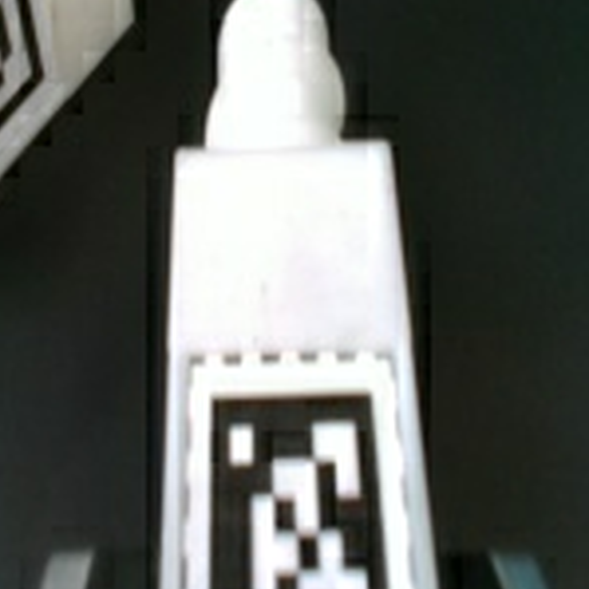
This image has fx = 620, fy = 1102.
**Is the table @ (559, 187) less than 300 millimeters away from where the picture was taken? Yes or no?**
yes

